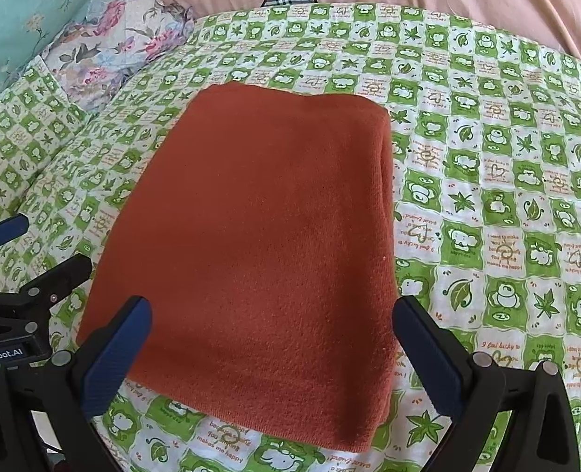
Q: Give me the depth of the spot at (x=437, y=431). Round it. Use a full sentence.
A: From the viewpoint of this photo, the spot at (x=437, y=431) is 14 cm away.
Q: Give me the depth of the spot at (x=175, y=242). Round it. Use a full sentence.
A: From the viewpoint of this photo, the spot at (x=175, y=242) is 21 cm away.
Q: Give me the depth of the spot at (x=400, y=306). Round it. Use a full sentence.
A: From the viewpoint of this photo, the spot at (x=400, y=306) is 11 cm away.
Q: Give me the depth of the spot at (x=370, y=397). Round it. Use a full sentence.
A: From the viewpoint of this photo, the spot at (x=370, y=397) is 14 cm away.
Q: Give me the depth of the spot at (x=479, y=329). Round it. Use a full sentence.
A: From the viewpoint of this photo, the spot at (x=479, y=329) is 17 cm away.
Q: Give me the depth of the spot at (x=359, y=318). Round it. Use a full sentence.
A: From the viewpoint of this photo, the spot at (x=359, y=318) is 16 cm away.
